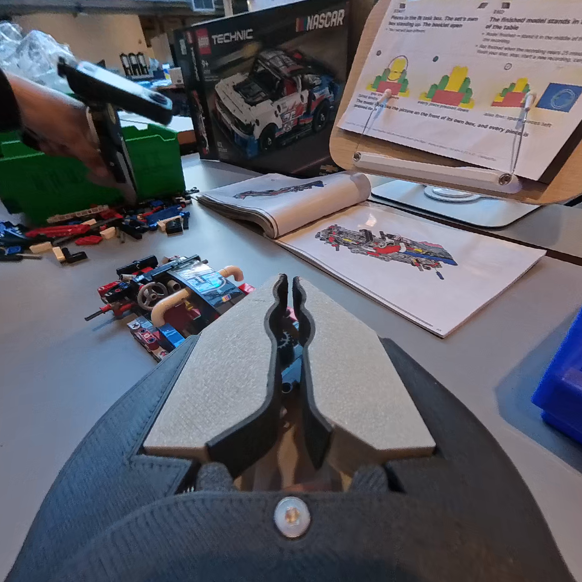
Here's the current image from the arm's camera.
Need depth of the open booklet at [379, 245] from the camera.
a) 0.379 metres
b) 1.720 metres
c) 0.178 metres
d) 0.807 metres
a) 0.379 metres
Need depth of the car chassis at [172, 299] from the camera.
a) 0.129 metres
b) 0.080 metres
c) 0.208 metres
c) 0.208 metres
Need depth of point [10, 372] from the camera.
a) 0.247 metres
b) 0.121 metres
a) 0.247 metres
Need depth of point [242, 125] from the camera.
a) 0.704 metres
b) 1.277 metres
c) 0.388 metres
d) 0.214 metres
a) 0.704 metres
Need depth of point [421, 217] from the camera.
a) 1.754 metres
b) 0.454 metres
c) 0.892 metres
b) 0.454 metres
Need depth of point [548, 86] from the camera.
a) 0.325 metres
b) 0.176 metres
a) 0.325 metres
